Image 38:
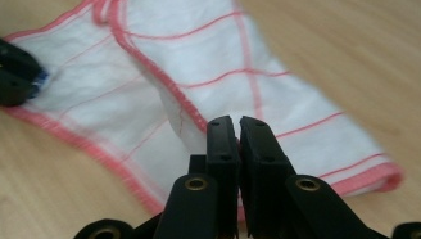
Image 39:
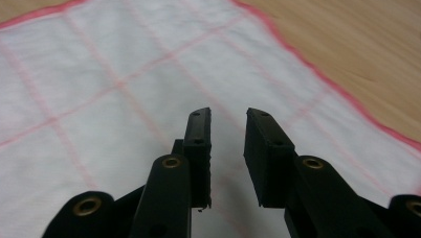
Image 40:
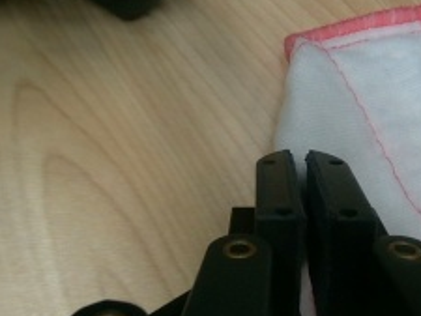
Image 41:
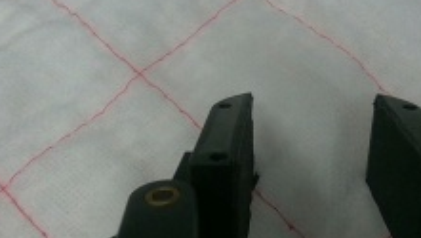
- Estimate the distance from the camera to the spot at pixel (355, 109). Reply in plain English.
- The depth is 11.3 centimeters.
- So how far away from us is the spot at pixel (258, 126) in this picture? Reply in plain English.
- The depth is 11.5 centimeters.
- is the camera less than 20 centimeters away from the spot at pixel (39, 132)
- yes
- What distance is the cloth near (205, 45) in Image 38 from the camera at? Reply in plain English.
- Its depth is about 19.9 centimeters.
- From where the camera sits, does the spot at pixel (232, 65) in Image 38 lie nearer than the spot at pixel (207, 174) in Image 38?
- no
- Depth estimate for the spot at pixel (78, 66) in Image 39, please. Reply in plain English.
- 15.5 centimeters, roughly.
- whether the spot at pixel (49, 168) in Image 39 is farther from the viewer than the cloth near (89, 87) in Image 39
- no
